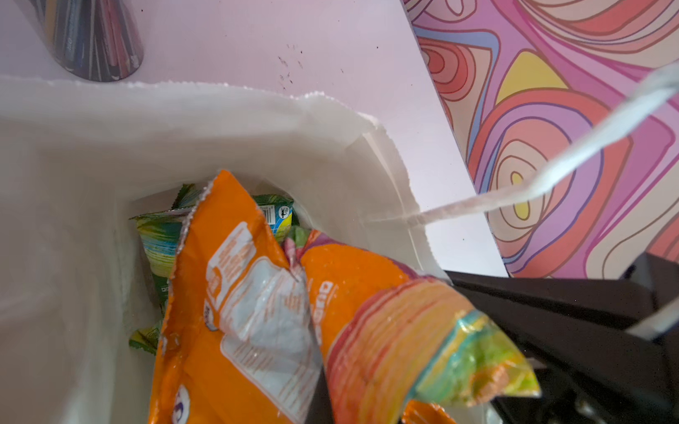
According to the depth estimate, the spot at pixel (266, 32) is 16 in from the camera.
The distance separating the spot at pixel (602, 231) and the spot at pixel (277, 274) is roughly 23 in.
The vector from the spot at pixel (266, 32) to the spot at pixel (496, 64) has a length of 16 in.
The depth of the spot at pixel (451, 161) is 22 in.
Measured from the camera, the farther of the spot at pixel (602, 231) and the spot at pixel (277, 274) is the spot at pixel (602, 231).
